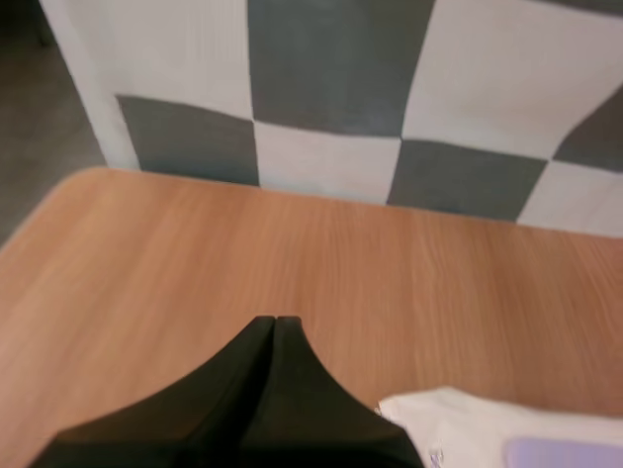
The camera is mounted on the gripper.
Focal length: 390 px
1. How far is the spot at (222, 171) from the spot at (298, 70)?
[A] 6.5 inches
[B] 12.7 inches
A
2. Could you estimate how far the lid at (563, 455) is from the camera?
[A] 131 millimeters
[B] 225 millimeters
B
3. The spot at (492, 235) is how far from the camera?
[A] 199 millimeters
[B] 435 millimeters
B
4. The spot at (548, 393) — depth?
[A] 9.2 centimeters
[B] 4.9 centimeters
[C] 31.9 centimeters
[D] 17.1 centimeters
C
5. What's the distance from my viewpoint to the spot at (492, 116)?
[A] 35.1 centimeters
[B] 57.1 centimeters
A
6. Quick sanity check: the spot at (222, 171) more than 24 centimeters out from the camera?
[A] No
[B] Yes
B
